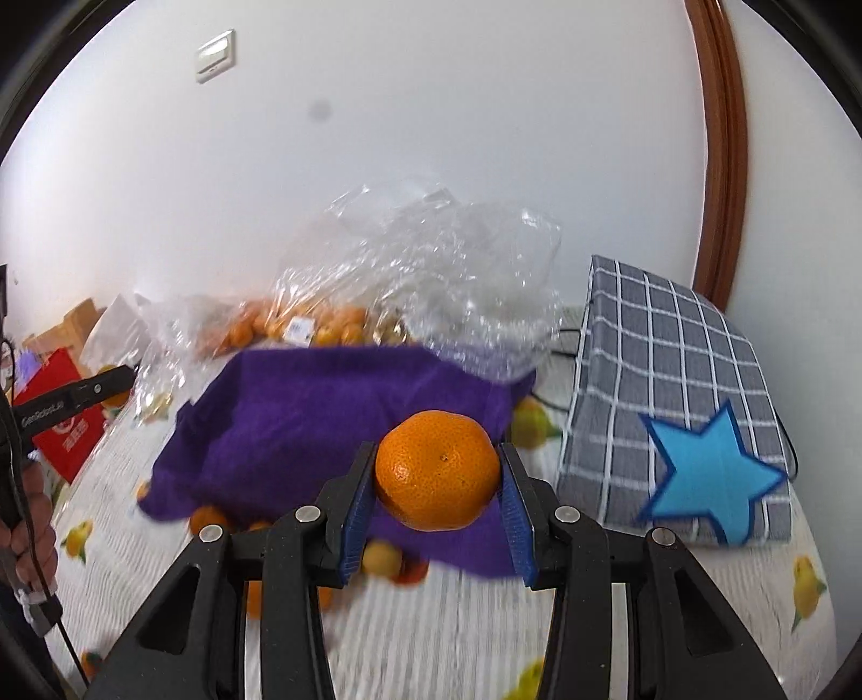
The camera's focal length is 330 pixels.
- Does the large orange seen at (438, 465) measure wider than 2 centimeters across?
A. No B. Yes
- B
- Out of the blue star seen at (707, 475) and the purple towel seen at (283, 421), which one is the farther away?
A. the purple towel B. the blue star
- A
